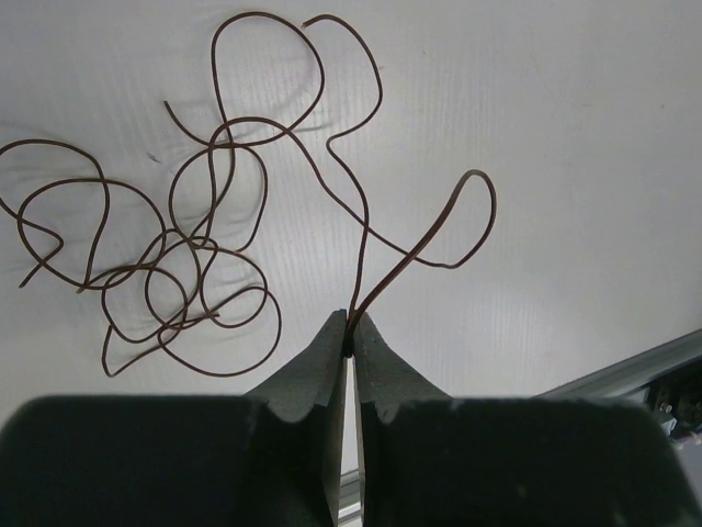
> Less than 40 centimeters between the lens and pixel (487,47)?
Yes
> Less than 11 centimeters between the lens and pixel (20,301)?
No
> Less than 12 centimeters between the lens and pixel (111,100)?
No
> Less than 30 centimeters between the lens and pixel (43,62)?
Yes
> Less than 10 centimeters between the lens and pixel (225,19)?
No
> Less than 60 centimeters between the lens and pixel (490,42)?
Yes
